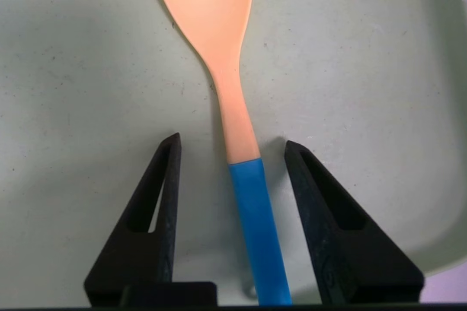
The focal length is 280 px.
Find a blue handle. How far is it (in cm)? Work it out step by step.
Location: (248, 171)
Opposite edges: (244, 237), (275, 231)
Apparent size = sqrt((275 - 244)^2 + (237 - 231)^2) = 32 px
Physical size: about 1.3 cm
Depth = focal length * physical size / apparent size = 280 * 1.3 / 32 = 11.4 cm
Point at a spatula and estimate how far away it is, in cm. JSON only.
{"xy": [211, 20], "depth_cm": 11.4}
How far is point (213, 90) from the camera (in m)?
0.123
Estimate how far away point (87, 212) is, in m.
0.128
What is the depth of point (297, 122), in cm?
12.7
